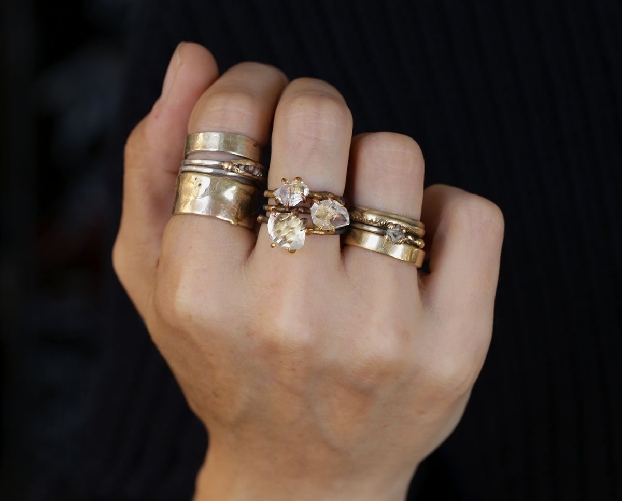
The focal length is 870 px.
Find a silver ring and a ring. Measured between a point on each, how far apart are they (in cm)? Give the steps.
Silver ring: pixel (227, 169), depth ~ 21.7 cm
Ring: pixel (296, 224), depth ~ 20.8 cm
Difference across the image ~ 2.2 cm
Depth difference = 21.7 - 20.8 = 0.9 cm
Total distance = sqrt(difference across the image**2 + depth difference**2) = sqrt(2.2**2 + 0.9**2) = 2.4 cm
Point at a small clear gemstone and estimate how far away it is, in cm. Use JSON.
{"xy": [329, 214], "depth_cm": 21.1}
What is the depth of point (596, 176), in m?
0.288
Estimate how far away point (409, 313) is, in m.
0.217
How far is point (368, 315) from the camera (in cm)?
21.4
